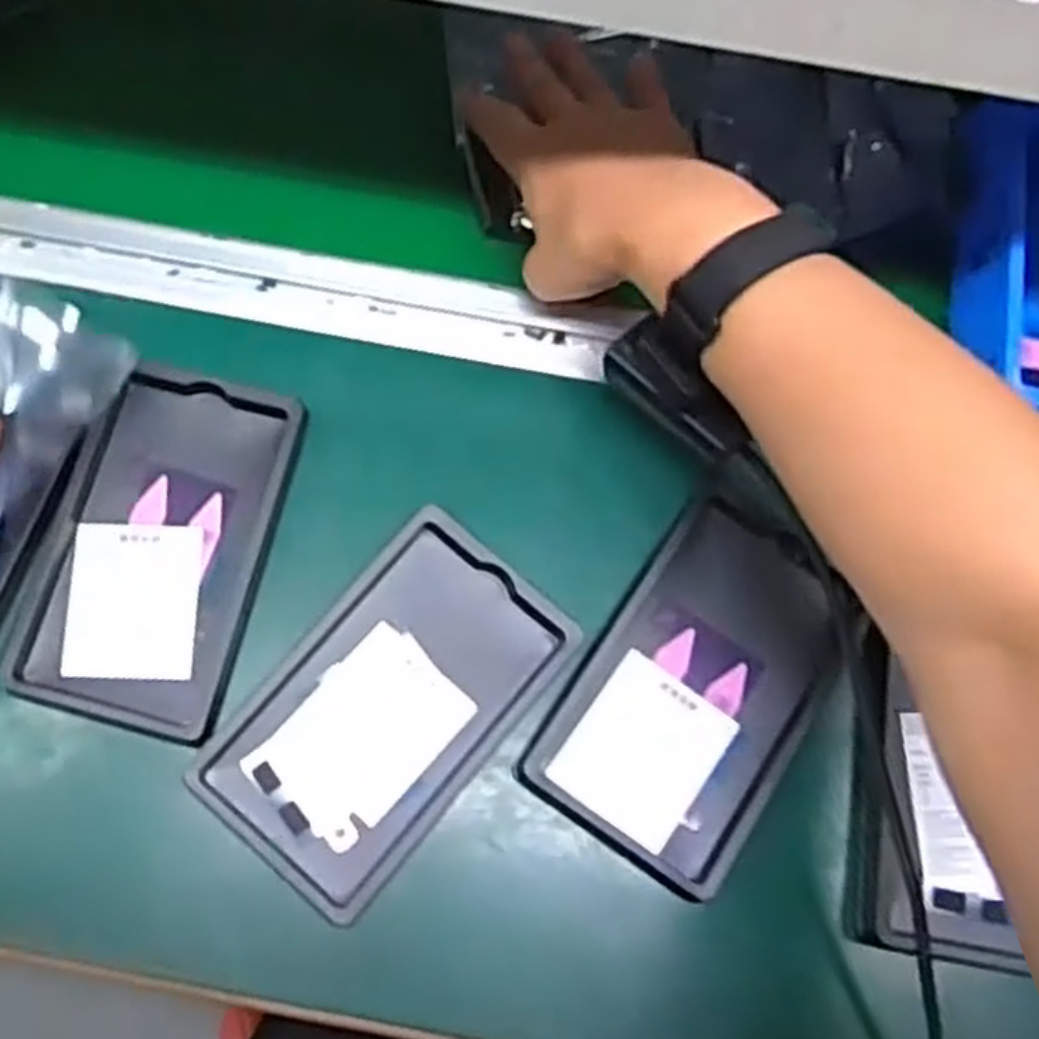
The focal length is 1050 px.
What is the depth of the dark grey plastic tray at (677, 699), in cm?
45.8
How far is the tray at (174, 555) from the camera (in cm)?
47.0
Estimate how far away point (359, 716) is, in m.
0.443
